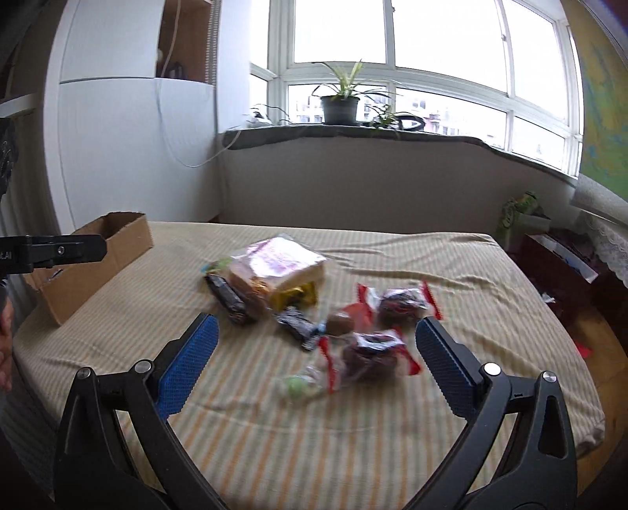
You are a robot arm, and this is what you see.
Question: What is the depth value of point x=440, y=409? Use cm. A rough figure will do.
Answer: 14

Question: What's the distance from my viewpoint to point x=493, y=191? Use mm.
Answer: 690

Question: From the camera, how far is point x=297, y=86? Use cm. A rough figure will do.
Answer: 132

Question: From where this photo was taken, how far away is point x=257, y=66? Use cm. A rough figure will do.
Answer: 96

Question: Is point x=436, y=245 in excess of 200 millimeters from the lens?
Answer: yes

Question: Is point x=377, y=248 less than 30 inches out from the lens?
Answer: yes

